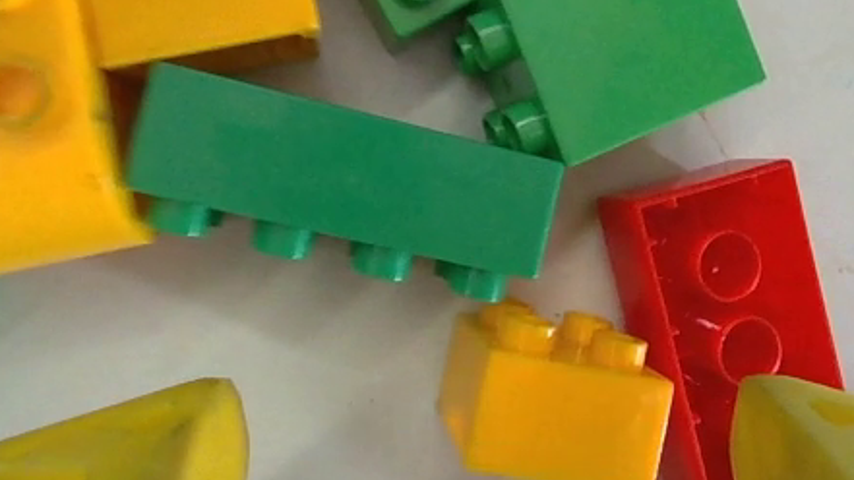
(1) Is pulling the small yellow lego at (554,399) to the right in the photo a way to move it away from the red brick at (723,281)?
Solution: no
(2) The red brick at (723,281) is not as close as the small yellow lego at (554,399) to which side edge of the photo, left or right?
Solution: left
